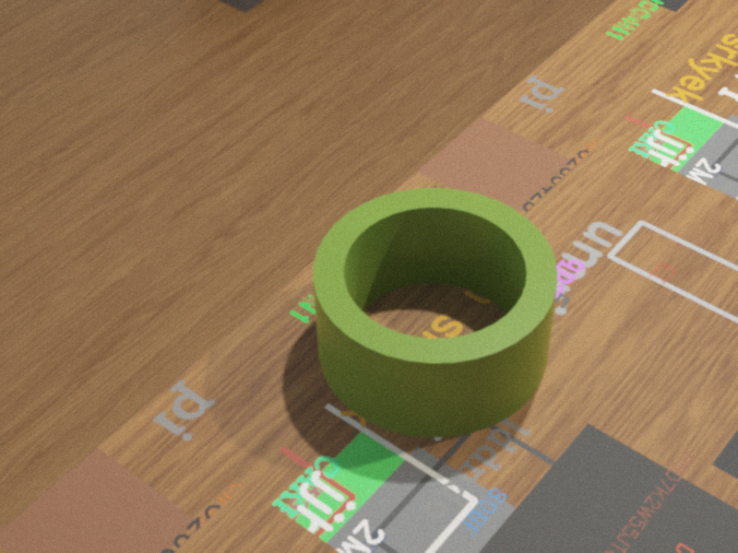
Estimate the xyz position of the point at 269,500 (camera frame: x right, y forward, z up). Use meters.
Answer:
(-0.040, 0.492, -0.089)

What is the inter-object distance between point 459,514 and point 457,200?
13.9cm

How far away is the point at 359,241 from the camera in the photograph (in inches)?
20.86

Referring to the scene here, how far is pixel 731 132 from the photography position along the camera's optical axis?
25.36 inches

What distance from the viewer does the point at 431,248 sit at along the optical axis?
556 millimetres

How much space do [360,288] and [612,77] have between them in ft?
0.72

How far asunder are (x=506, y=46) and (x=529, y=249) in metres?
1.70

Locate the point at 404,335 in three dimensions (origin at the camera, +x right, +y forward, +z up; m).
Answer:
(0.014, 0.487, -0.023)

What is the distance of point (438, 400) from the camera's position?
1.620ft

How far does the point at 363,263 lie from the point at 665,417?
145 millimetres

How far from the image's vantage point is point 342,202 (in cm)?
189.6

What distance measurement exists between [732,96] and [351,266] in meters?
0.26

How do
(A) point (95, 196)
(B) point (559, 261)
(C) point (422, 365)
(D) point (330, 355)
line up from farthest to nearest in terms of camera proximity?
(A) point (95, 196) > (B) point (559, 261) > (D) point (330, 355) > (C) point (422, 365)

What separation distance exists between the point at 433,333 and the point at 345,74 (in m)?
1.62

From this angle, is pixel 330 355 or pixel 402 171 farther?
pixel 402 171

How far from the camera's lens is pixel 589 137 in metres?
0.64

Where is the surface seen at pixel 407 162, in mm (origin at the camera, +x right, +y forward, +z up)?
(61, 1957, 181)

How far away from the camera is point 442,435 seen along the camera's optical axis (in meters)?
0.51

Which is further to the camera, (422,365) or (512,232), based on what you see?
(512,232)

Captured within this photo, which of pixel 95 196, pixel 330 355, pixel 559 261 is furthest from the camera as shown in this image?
pixel 95 196

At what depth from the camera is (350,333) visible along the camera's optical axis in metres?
0.49

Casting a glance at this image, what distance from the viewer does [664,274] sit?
574 mm

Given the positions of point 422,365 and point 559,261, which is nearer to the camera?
point 422,365
